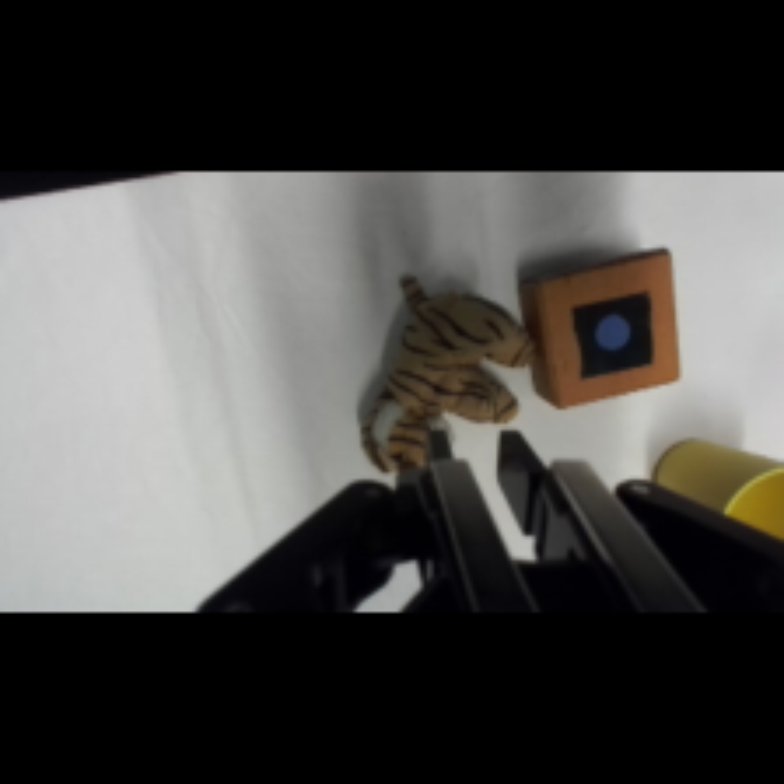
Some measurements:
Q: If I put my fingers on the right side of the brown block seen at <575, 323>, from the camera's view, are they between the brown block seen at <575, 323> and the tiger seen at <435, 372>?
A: No
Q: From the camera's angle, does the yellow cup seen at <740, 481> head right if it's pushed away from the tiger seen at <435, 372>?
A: Yes
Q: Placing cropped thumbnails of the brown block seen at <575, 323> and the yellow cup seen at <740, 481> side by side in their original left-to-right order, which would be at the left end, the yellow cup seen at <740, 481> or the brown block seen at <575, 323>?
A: The brown block
